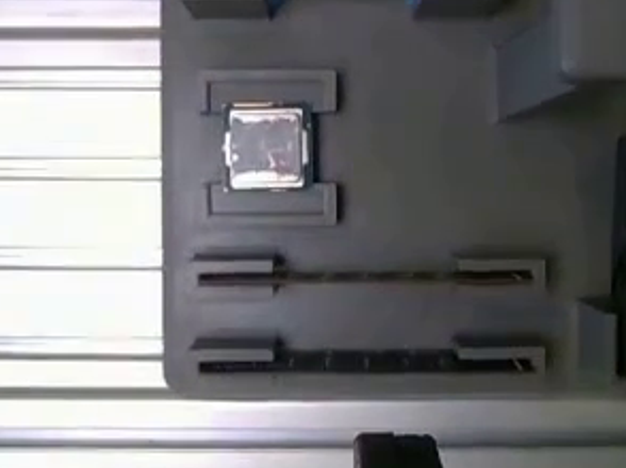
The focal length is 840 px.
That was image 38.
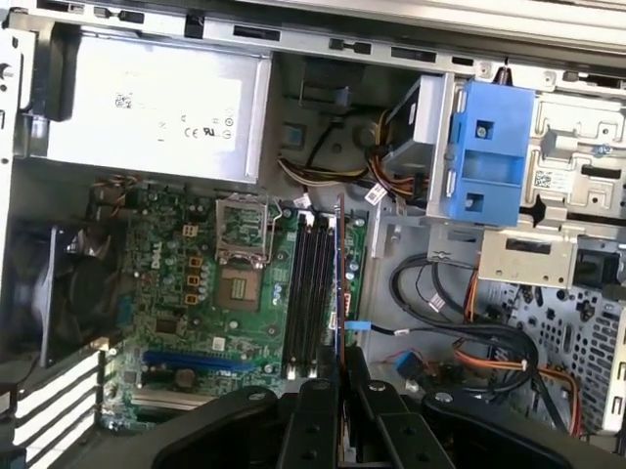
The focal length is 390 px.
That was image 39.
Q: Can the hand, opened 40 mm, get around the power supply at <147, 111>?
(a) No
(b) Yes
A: (a)
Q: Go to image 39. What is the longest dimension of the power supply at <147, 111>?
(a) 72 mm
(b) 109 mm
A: (b)
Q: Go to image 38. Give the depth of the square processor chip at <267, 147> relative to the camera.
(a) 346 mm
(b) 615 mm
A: (a)
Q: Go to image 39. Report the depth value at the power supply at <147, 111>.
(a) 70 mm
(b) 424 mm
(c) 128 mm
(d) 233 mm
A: (d)
